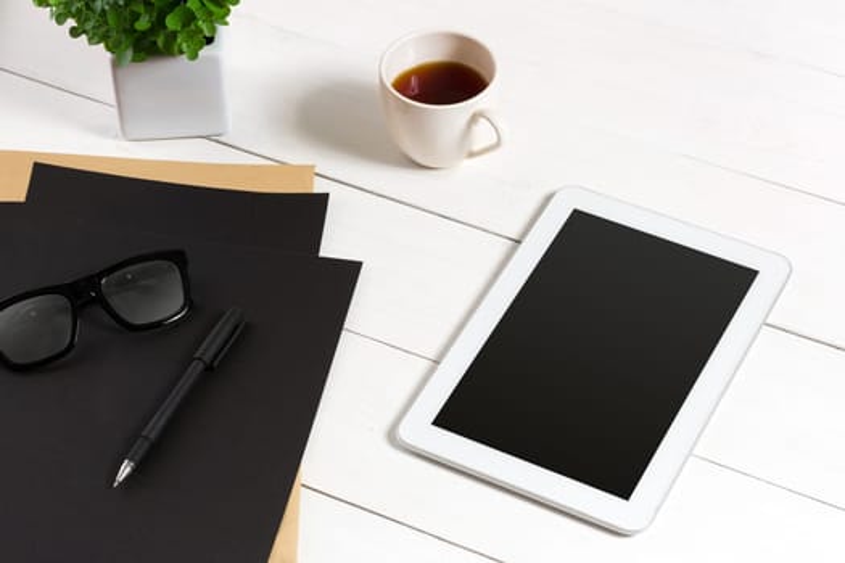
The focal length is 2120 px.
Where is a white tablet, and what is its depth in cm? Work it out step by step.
Pixel: (597, 359)
Edges: (469, 472), (736, 240)
Size in the image = √((736 − 469)² + (472 − 240)²) = 354 px
Real size ≈ 20.4 cm
Distance = focal length × real size / size in the image = 2120 × 20.4 / 354 = 122.2 cm
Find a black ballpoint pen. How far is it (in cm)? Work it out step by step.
Pixel: (184, 386)
Edges: (113, 486), (240, 309)
Size in the image = √((240 − 113)² + (486 − 309)²) = 218 px
Real size ≈ 12.3 cm
Distance = focal length × real size / size in the image = 2120 × 12.3 / 218 = 119.6 cm
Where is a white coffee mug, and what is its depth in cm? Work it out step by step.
Pixel: (440, 119)
Edges: (420, 32), (457, 163)
Size in the image = √((457 − 420)² + (163 − 32)²) = 136 px
Real size ≈ 8.4 cm
Distance = focal length × real size / size in the image = 2120 × 8.4 / 136 = 130.9 cm
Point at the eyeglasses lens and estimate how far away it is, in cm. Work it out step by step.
Pixel: (145, 291)
Edges: (103, 293), (184, 291)
Size in the image = √((184 − 103)² + (293 − 291)²) = 81 px
Real size ≈ 4.6 cm
Distance = focal length × real size / size in the image = 2120 × 4.6 / 81 = 120.4 cm
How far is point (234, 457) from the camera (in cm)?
116.6
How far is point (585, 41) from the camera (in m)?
1.427
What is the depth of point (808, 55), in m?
1.435
